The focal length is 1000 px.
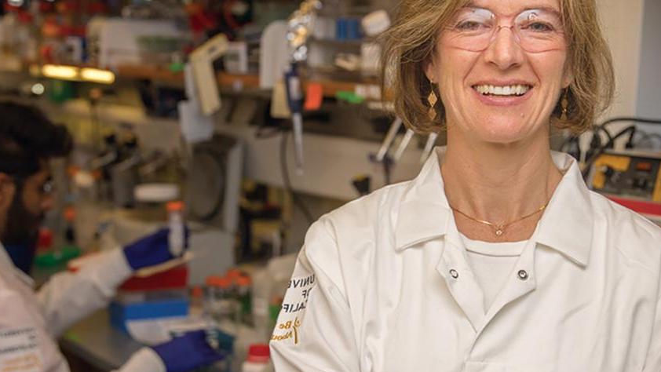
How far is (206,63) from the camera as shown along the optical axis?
305 centimetres

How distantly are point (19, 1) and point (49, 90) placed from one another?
1.93 feet

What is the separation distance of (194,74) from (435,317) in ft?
6.18

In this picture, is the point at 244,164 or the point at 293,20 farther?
the point at 244,164

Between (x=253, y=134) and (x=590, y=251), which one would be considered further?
(x=253, y=134)

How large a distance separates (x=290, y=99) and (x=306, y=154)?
50cm

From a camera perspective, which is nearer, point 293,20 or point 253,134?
point 293,20

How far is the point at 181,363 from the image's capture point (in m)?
2.39

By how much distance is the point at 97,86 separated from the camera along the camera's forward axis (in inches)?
176

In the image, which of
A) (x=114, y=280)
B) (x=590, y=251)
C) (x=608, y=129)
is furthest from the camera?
(x=114, y=280)

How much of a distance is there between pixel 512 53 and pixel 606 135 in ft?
2.98

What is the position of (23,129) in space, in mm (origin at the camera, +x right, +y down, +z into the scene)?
(-729, -133, 2366)

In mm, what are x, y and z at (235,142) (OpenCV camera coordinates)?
(-319, -147, 3376)

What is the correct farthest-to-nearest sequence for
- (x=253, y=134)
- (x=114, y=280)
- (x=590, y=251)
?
(x=253, y=134) > (x=114, y=280) > (x=590, y=251)

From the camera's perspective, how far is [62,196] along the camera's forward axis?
13.9 feet

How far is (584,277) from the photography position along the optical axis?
1.38 metres

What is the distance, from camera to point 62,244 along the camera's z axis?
404cm

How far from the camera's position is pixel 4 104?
242 centimetres

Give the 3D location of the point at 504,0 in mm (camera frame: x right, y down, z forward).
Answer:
(234, -250, 1357)

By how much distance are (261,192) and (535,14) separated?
7.61ft

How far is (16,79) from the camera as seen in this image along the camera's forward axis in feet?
16.0

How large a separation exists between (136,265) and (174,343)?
412mm

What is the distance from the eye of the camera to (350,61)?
2650mm
